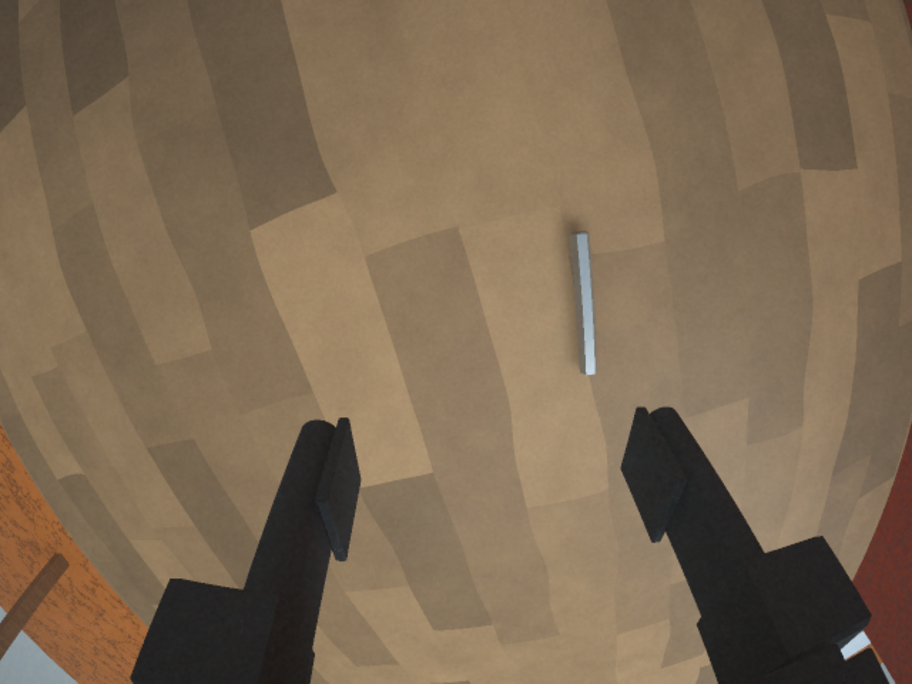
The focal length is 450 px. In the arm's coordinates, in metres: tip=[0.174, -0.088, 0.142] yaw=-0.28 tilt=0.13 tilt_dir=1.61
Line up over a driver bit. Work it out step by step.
Driver bit: at (584, 301)
Going straight down, the gripper lands at: (481, 318)
Gap right in the picture ≈ 0.042 m
Gap up in the picture ≈ 0.009 m
Picture right, in the arm's axes = (cos(yaw), sin(yaw)) = (cos(-0.28), sin(-0.28)) = (0.961, -0.276)
Picture up, in the arm's axes = (-sin(yaw), cos(yaw)) = (0.276, 0.961)
Move = gap right × picture right + gap up × picture up = 0.042 × (0.961, -0.276) + 0.009 × (0.276, 0.961) = (0.043, -0.003) m
New position = tip + move = (0.174, -0.088) + (0.043, -0.003) = (0.217, -0.091) m
Distance to move = √(0.043² + (-0.003)²) = 0.043 m
Lined up before the move (within 0.02 m)? 0.043 ≥ 0.02, so no
